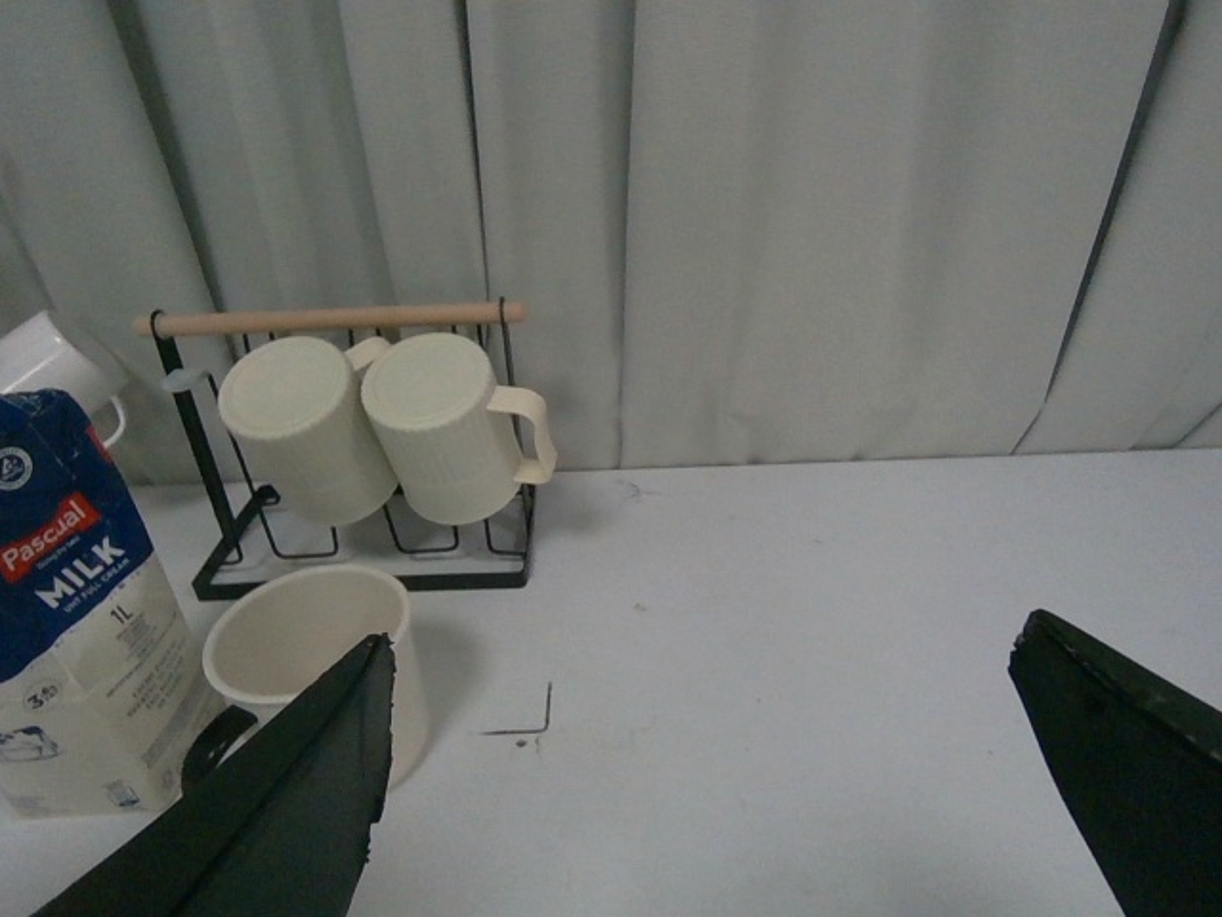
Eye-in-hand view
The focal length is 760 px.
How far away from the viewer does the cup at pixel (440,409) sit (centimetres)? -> Maybe 40.3 centimetres.
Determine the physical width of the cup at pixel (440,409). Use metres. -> Just about 0.087 metres.
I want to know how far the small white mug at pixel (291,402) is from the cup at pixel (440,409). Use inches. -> About 3.2 inches, straight-line.
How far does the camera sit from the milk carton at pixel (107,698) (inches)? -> Looks like 12.7 inches.
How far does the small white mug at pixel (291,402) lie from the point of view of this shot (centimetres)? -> Maybe 40.4 centimetres.
